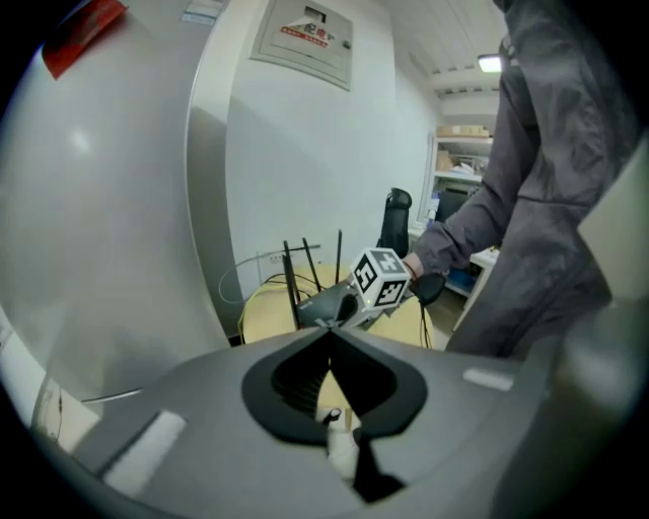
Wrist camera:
the spot at pixel x=220, y=272 to the spot at pixel x=304, y=264 dist (cm): 37.4
more remote of the spot at pixel x=245, y=318 and the spot at pixel x=271, y=230: spot at pixel x=271, y=230
measured depth of the spot at pixel x=221, y=315 (cm): 64.8
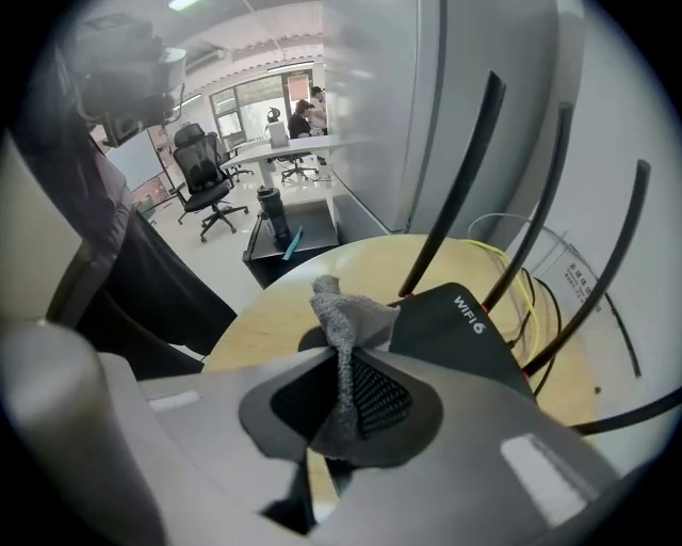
the spot at pixel x=450, y=339 to the spot at pixel x=417, y=331 dist (cm): 3.0
more remote of the spot at pixel x=386, y=201 and the spot at pixel x=324, y=243: spot at pixel x=324, y=243
measured depth of the spot at pixel x=290, y=266 (cm): 62.7
